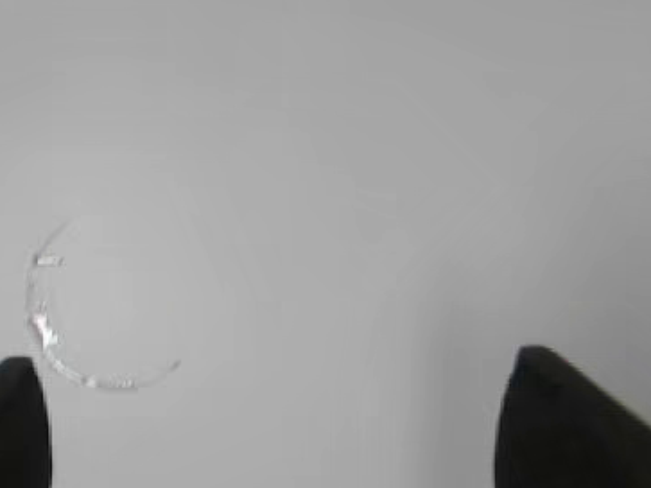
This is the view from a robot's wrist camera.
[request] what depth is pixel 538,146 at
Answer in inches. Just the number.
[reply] 15.6
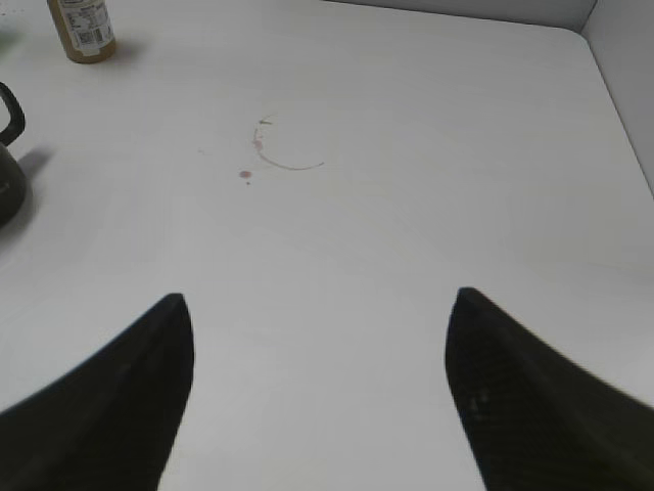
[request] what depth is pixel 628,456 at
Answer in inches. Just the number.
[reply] 2.4
